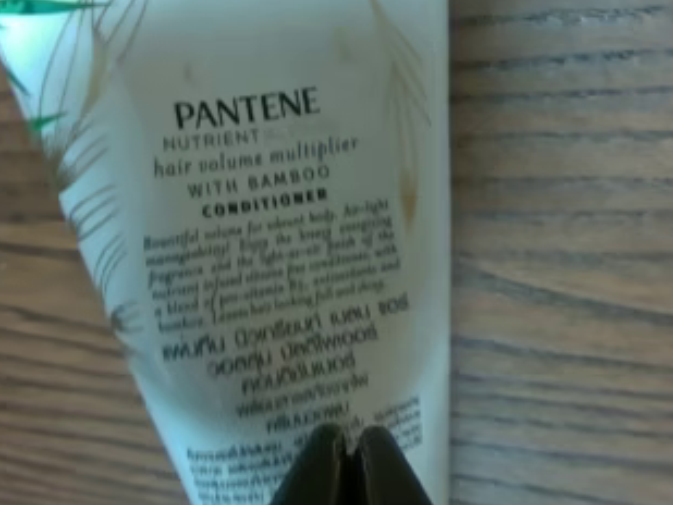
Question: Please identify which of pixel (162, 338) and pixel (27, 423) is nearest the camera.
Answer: Pixel (162, 338)

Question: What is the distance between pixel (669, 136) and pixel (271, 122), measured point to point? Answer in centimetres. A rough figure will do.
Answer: About 7 centimeters

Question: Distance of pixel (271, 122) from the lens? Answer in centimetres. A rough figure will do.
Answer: About 10 centimeters

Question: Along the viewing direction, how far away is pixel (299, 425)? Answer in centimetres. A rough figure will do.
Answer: About 11 centimeters

